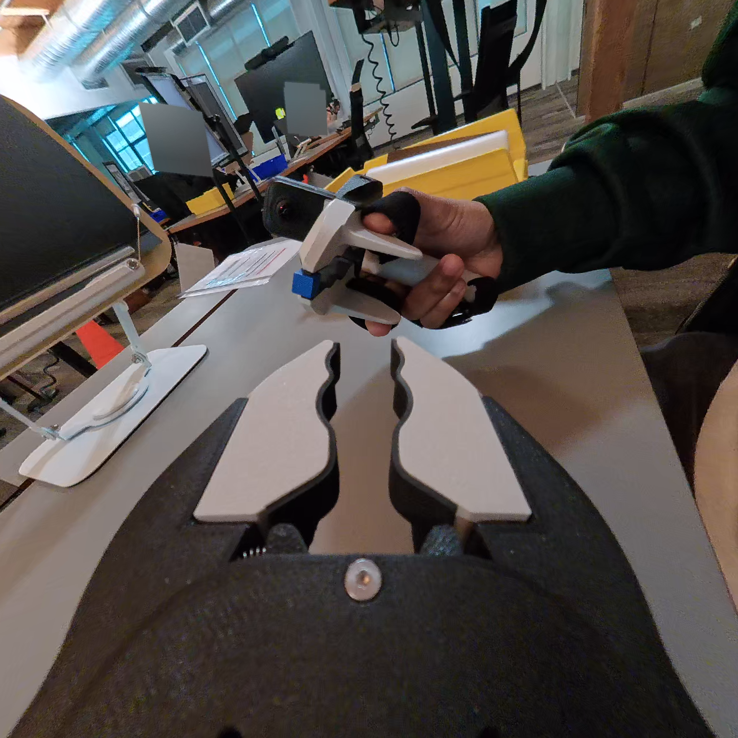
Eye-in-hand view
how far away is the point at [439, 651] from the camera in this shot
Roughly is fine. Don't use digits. four centimetres
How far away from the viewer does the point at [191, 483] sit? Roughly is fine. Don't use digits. seven centimetres
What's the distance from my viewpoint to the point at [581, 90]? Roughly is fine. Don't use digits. two hundred eighty-one centimetres
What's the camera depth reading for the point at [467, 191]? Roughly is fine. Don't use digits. thirty-six centimetres
